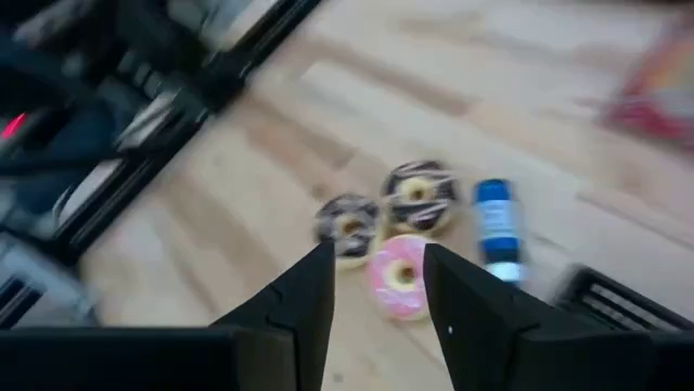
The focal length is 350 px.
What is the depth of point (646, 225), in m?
0.30
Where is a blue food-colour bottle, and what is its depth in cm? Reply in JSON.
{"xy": [495, 205], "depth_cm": 32.5}
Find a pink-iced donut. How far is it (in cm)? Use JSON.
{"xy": [396, 265], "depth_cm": 34.3}
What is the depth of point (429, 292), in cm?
10.0
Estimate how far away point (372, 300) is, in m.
0.36
